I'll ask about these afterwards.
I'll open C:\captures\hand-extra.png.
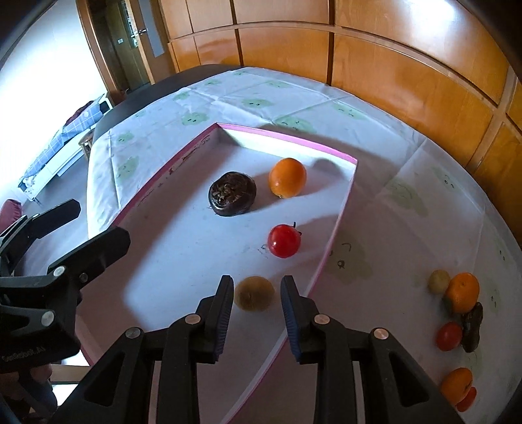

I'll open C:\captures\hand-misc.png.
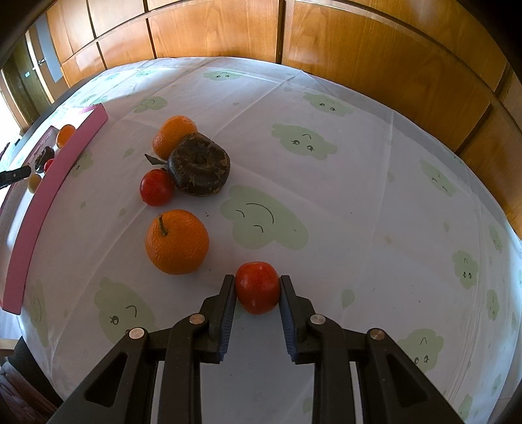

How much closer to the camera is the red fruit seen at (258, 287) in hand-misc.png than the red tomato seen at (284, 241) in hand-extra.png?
44mm
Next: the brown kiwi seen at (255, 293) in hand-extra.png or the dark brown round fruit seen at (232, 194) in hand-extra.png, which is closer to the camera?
the brown kiwi
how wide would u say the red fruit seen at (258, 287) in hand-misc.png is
25mm
